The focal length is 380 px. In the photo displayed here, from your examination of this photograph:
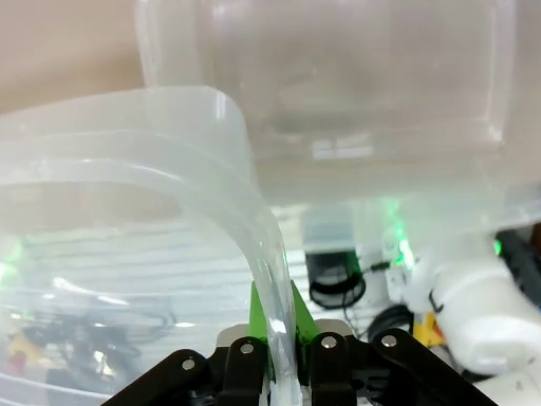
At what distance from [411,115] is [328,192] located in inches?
4.32

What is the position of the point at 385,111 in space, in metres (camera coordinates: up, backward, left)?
(0.082, -0.328, -0.103)

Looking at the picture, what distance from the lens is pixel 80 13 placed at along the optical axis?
273mm

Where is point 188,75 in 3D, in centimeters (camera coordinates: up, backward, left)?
(10.8, -30.9, 6.9)

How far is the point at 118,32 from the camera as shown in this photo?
0.28 m

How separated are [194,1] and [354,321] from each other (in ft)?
2.00

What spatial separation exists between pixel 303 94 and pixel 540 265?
1694 millimetres

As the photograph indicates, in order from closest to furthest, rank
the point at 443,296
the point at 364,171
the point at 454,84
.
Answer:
the point at 454,84 → the point at 364,171 → the point at 443,296

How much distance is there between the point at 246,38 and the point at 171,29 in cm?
6.3

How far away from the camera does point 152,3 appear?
0.900 ft

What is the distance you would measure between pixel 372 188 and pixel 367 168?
0.076ft

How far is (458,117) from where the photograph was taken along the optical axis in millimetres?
330

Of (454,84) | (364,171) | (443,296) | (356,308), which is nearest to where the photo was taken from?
(454,84)

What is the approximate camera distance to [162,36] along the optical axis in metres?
0.29

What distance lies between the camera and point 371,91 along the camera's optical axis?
31.8cm

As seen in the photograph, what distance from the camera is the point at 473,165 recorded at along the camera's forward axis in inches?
14.05

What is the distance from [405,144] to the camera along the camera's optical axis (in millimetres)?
345

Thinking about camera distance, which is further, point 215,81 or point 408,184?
point 408,184

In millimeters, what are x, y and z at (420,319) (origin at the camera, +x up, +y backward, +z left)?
(-203, -617, -263)

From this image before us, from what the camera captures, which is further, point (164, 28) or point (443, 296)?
point (443, 296)

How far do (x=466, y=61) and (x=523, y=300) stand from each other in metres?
0.27

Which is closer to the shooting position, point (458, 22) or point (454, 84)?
point (458, 22)

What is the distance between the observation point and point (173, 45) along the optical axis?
0.29m
